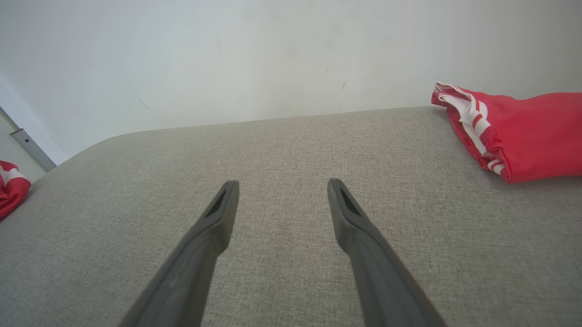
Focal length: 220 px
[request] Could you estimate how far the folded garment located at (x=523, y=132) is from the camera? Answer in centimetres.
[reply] 16.4 centimetres
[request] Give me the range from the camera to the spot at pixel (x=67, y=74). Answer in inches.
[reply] 24.6 inches
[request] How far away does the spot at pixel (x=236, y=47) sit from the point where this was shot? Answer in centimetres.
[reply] 46.5 centimetres
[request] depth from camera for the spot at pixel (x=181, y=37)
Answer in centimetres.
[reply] 48.2 centimetres
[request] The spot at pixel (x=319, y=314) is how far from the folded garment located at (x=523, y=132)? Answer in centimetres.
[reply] 20.0 centimetres
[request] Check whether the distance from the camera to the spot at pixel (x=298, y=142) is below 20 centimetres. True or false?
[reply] False
